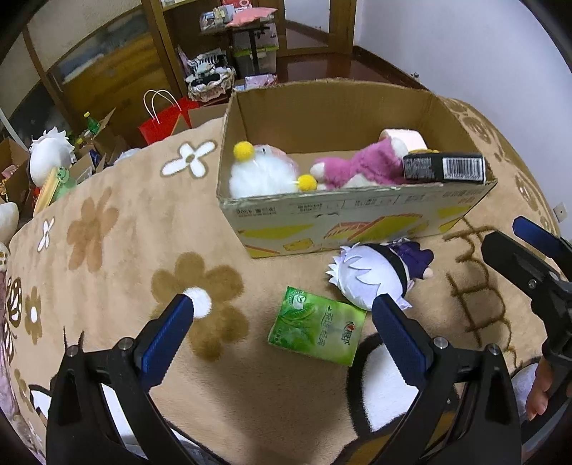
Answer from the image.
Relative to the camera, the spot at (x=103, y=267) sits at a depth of 0.230 metres.
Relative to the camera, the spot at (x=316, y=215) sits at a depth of 0.153 metres.
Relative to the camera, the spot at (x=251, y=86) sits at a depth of 0.968 metres.
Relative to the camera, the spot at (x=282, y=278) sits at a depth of 0.219 metres.
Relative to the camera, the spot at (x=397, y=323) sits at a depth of 0.080 metres.
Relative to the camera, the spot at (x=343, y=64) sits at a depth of 1.386 metres.
